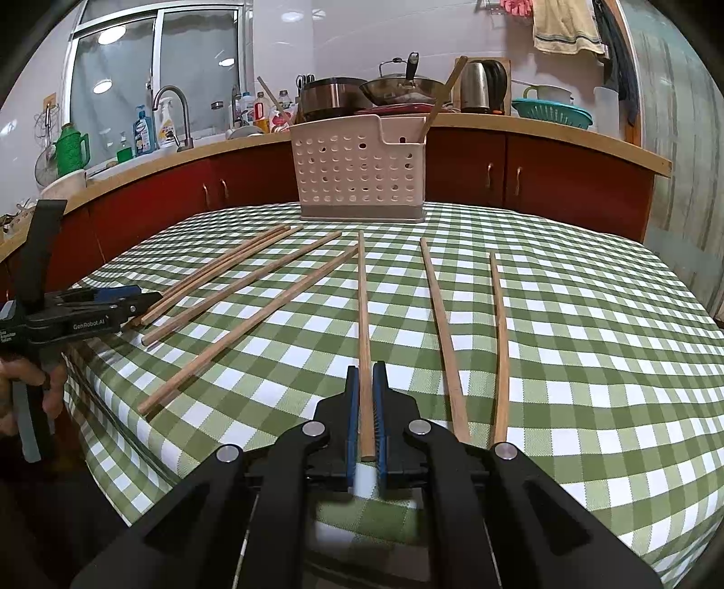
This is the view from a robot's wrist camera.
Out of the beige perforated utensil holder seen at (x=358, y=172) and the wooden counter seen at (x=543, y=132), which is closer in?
the beige perforated utensil holder

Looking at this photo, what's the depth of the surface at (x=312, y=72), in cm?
approximately 127.8 cm

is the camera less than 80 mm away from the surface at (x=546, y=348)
no

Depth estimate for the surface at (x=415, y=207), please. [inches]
approximately 13.4 in

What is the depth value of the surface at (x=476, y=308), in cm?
approximately 17.9 cm

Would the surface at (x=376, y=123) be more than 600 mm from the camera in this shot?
no

